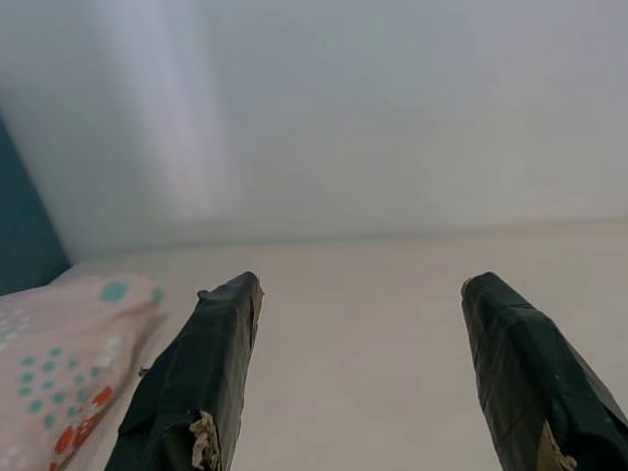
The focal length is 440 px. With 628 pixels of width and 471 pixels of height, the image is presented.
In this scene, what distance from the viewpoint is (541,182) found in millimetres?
813

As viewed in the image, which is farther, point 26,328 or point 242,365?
point 26,328

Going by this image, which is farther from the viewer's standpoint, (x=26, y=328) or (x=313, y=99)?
(x=313, y=99)

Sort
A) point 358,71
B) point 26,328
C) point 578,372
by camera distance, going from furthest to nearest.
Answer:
point 358,71, point 26,328, point 578,372

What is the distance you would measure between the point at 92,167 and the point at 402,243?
26.16 inches

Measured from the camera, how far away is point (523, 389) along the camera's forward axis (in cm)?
7.3

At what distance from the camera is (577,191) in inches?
32.02

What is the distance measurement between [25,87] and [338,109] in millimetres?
626

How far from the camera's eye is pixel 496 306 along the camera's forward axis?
0.086 meters

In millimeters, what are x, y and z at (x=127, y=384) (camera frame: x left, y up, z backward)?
(261, -208, -614)

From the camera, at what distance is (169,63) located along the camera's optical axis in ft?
2.720

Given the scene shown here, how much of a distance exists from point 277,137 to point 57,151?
475 mm

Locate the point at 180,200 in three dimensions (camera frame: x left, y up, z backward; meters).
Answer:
(0.284, 0.075, -0.939)

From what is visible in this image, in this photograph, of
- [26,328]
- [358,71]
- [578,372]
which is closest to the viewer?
[578,372]

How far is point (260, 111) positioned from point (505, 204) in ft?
1.637

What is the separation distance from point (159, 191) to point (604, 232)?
0.870m

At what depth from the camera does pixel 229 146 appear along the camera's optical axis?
0.875 metres

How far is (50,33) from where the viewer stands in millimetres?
832

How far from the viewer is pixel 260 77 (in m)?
0.815

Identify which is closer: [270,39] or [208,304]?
[208,304]

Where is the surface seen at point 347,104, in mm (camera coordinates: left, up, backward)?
(-60, 240, -807)

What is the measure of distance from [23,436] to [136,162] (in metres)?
0.586

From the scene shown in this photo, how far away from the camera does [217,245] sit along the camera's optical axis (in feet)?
3.192
